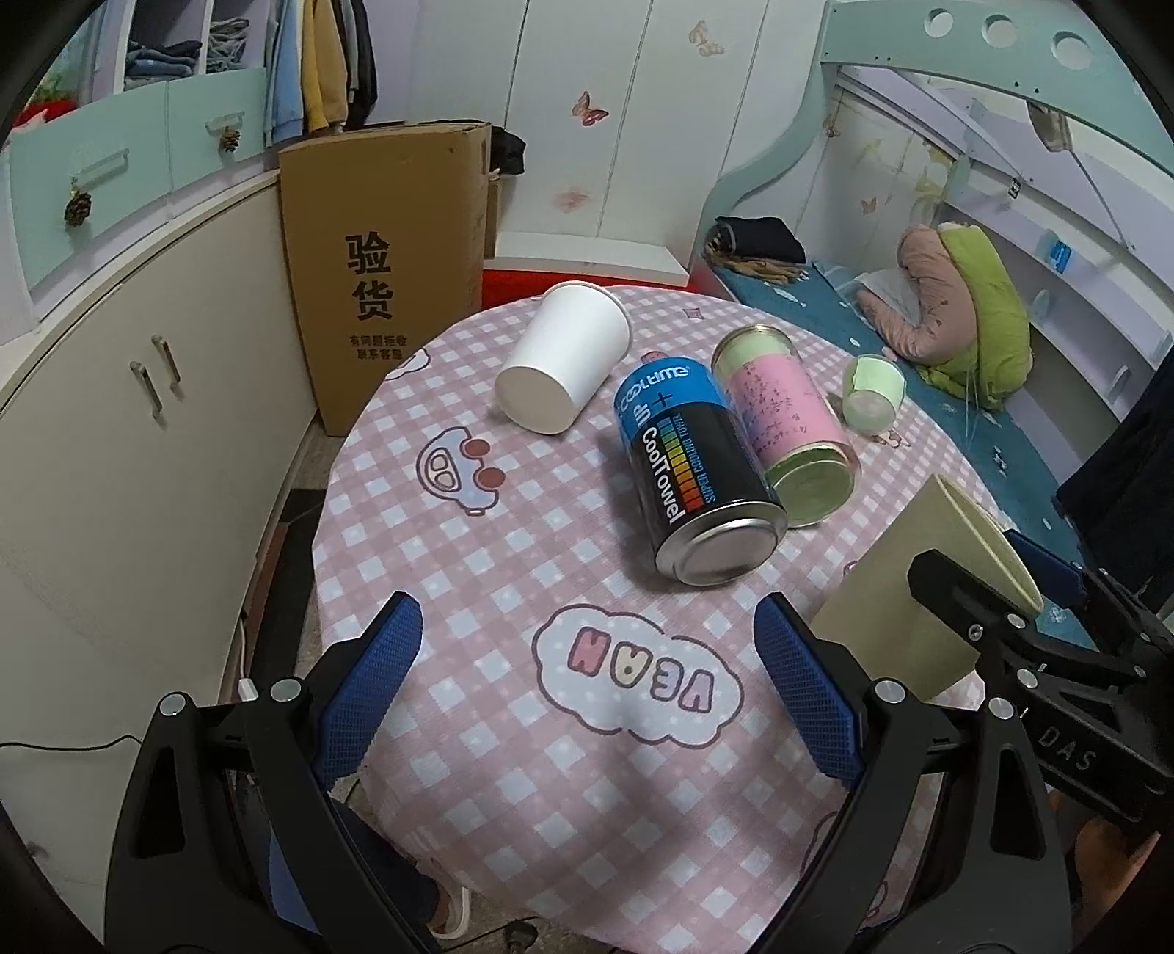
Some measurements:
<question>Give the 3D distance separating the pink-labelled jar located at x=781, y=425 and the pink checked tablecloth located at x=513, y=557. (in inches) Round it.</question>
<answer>6 inches</answer>
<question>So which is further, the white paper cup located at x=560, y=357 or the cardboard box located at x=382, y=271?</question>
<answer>the cardboard box</answer>
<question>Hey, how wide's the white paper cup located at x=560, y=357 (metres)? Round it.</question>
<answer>0.06 metres</answer>
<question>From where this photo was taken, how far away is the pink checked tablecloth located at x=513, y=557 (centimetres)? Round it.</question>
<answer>22 centimetres</answer>
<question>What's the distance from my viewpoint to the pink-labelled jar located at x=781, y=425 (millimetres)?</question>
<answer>228 millimetres</answer>
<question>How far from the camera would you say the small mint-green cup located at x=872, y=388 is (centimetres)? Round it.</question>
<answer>31 centimetres</answer>
